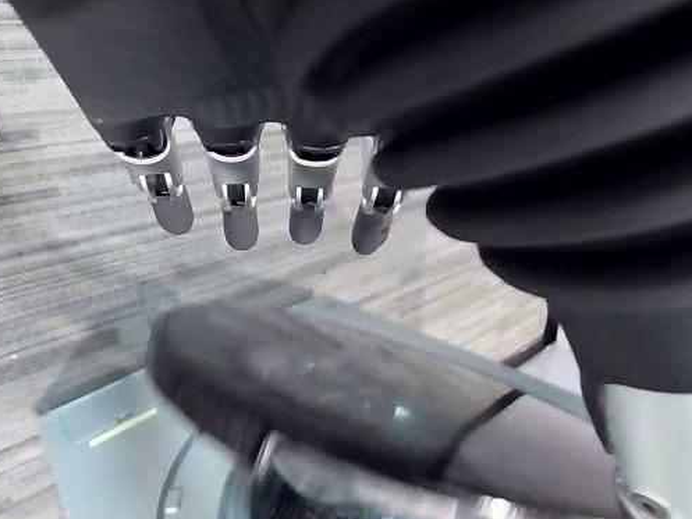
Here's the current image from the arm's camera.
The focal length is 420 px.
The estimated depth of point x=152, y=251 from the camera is 24 in.
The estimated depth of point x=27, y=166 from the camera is 20 in.
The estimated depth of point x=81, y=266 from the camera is 22 in.
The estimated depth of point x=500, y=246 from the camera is 3 in.
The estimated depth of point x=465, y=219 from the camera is 3 in.
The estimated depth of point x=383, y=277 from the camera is 34 in.
